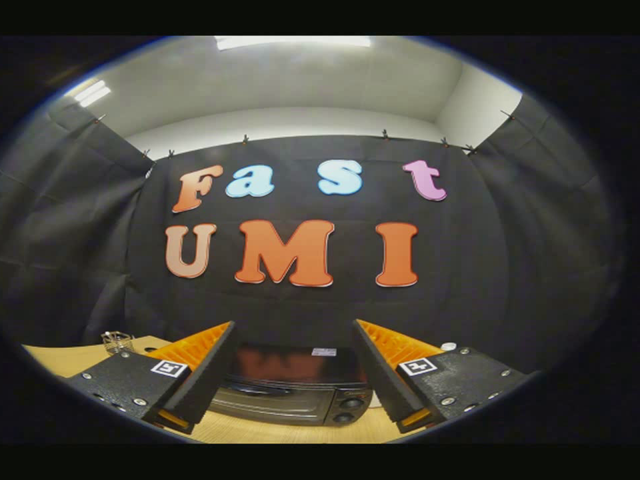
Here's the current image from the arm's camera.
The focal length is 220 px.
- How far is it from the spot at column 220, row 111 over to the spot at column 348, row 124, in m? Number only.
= 1.61
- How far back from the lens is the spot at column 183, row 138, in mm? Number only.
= 1944
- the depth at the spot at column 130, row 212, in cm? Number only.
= 98
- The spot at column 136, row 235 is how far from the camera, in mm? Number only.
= 972
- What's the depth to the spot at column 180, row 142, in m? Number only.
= 1.92
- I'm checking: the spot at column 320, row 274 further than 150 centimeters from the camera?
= no
